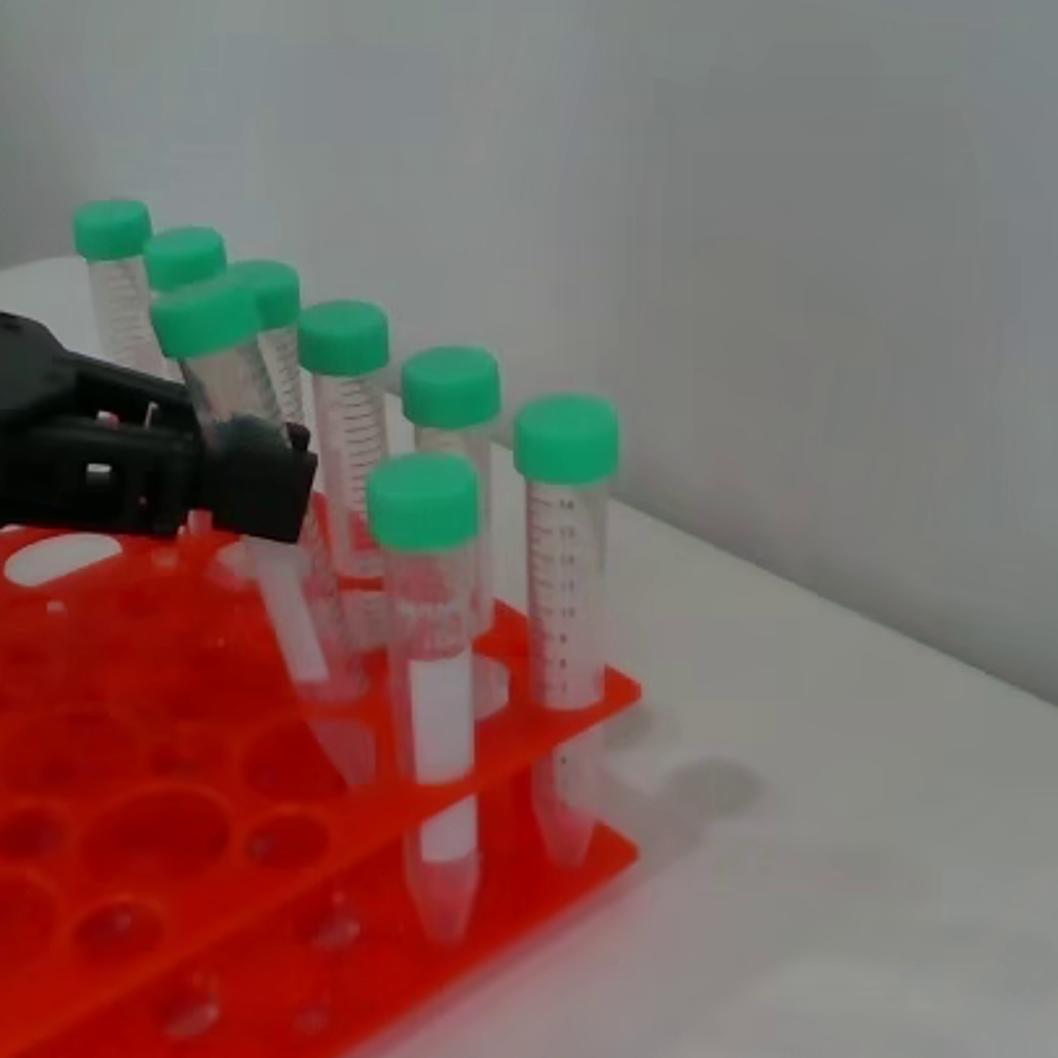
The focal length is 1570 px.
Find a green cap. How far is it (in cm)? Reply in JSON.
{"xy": [566, 439], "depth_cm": 29.5}
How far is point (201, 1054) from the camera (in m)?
0.309
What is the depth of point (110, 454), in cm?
29.9
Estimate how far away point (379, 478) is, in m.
0.285
